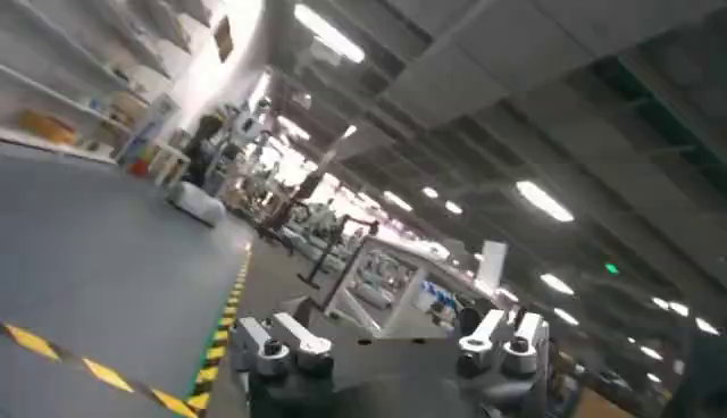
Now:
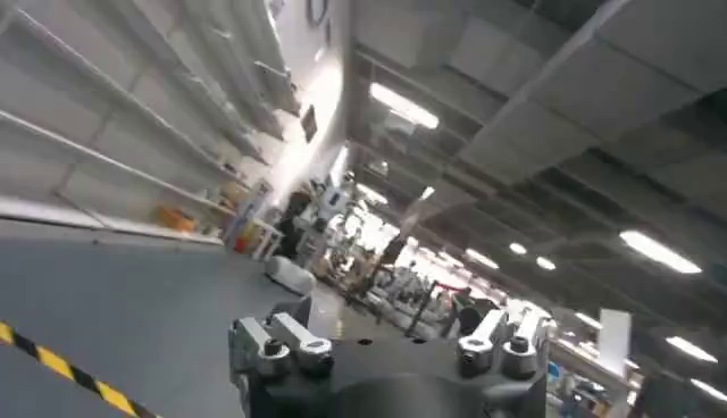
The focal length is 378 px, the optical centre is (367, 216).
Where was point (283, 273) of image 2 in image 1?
[188, 200]
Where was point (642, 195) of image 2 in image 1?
[539, 150]
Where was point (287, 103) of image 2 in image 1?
[194, 8]
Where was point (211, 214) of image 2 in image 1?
[100, 128]
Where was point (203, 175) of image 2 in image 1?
[86, 80]
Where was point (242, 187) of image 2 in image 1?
[138, 101]
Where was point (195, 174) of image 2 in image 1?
[76, 77]
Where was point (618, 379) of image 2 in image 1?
[489, 301]
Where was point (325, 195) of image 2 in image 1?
[238, 121]
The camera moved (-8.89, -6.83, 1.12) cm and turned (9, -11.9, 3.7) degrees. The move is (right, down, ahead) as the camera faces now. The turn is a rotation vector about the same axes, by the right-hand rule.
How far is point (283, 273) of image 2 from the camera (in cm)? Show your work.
In image 1: (188, 200)
Lens distortion: small
Without the rotation = (188, 200) rotated by (-9, 11.9, -3.7) degrees = (277, 267)
Shift in x = 277 − 283 = -6 px, too small to triangulate
Estimated depth ≈ 480.3 cm
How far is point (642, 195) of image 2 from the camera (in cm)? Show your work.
In image 1: (539, 150)
Lens distortion: small
Without the rotation = (539, 150) rotated by (-9, 11.9, -3.7) degrees = (637, 191)
Shift in x = 637 − 642 = -5 px, too small to triangulate
Estimated depth ≈ 511.2 cm
